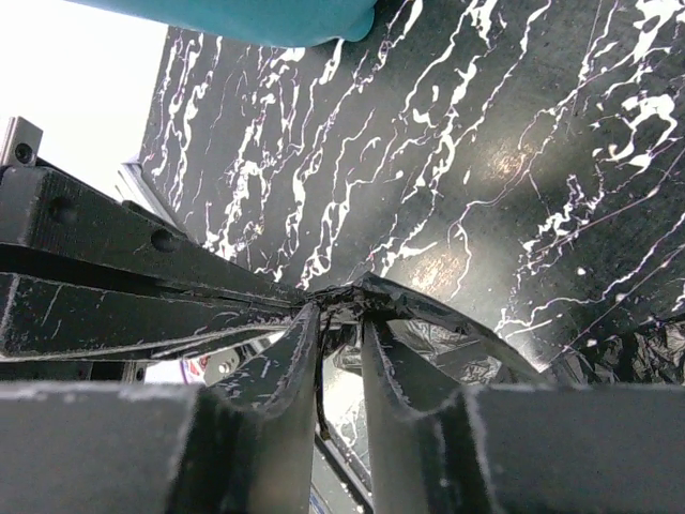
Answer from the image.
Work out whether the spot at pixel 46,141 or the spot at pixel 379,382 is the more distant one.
Farther: the spot at pixel 46,141
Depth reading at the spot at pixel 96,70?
57.4 centimetres or so.
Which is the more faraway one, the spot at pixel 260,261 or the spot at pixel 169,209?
I'd go with the spot at pixel 169,209.
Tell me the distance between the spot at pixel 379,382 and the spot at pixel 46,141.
Straight line: 70.8 centimetres.
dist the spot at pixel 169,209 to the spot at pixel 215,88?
Roughly 20.1 centimetres in a straight line.
